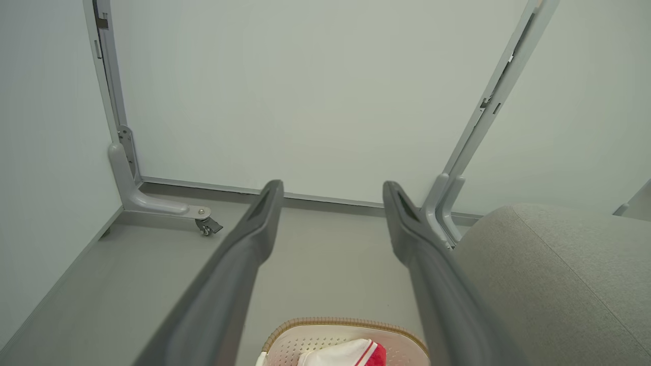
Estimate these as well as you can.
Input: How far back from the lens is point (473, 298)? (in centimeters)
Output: 6.0 cm
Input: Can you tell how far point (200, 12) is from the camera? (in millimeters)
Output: 527 mm
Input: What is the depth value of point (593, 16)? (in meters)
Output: 0.609 m
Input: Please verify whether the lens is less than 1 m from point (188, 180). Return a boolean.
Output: True
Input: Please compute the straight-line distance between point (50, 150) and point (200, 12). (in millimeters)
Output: 388 mm
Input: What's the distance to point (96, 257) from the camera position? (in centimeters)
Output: 57.6 cm
